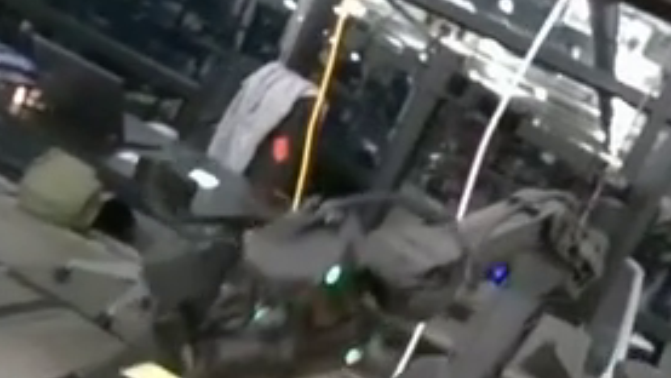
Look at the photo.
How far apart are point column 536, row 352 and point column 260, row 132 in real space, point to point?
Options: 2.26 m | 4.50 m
2.26 m
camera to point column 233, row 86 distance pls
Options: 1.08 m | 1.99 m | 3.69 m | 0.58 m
3.69 m
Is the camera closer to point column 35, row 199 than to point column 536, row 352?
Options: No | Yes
No
